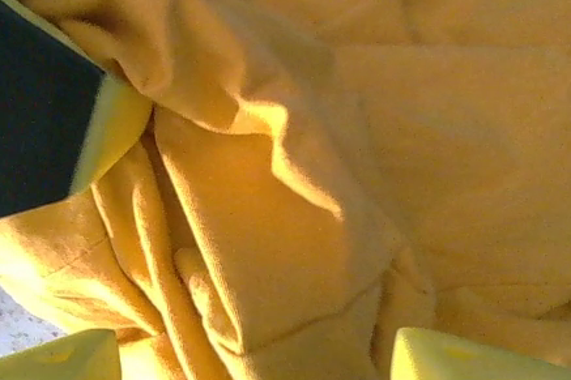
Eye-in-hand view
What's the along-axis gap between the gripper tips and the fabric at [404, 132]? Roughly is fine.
0.14m
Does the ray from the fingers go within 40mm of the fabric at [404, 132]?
no
